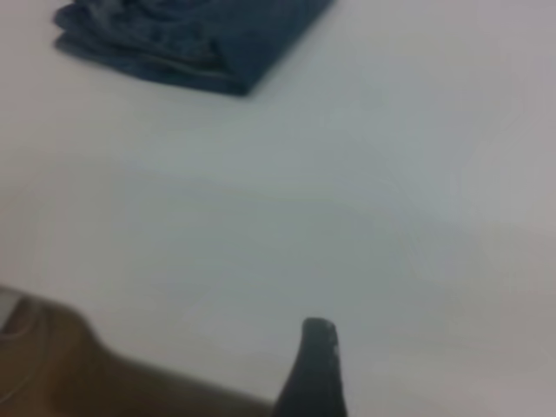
### Estimate the true distance between the pants seen at (188,35) and the point at (257,300).
11.2 inches.

### dist the point at (256,19) to the point at (452,61)?
8.3 inches.

### which of the point at (451,310) and the pants seen at (188,35) does the camera see from farther away
The pants seen at (188,35).

### For the point at (257,300) and the point at (256,19), which is farther from the camera?
The point at (256,19).

